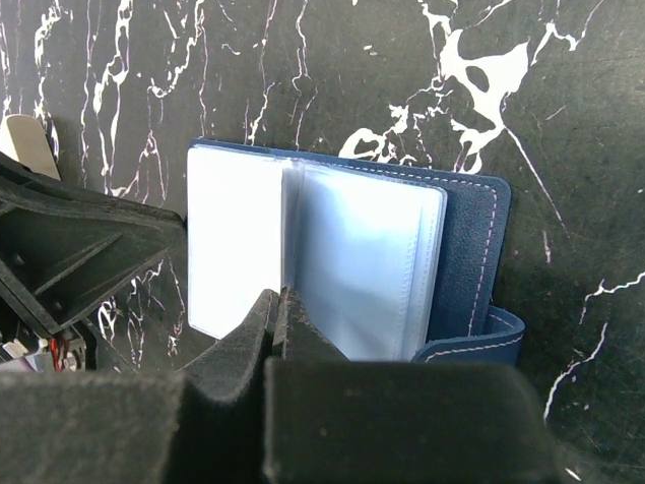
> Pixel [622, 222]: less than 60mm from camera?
no
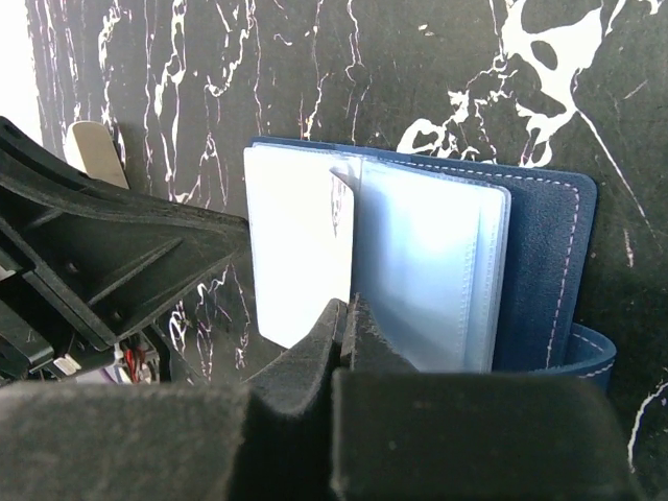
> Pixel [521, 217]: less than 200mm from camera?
yes
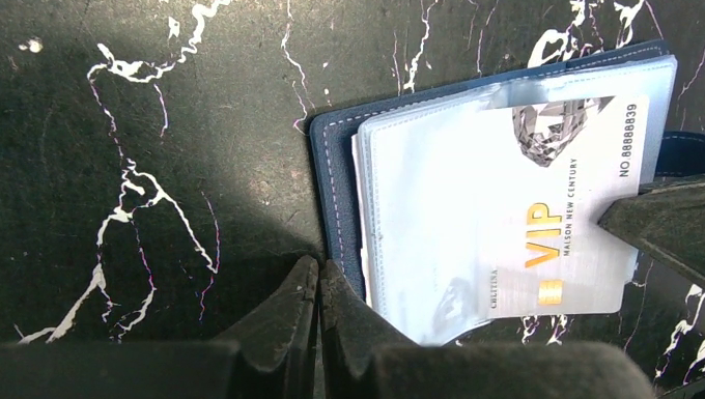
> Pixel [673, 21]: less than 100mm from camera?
no
